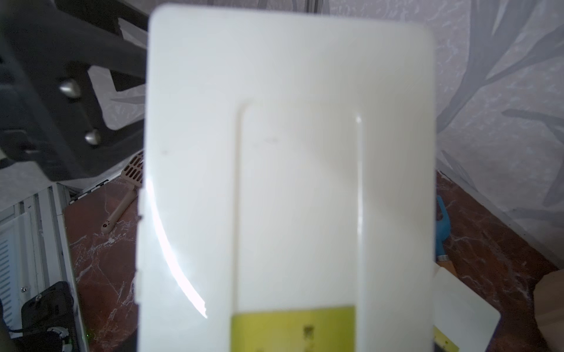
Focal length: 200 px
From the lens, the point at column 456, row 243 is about 36.1 centimeters away.
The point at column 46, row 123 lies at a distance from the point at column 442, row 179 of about 55.1 centimeters.
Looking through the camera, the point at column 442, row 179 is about 41.2 centimeters away.
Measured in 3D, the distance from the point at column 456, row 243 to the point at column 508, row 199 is 14.1 centimeters.
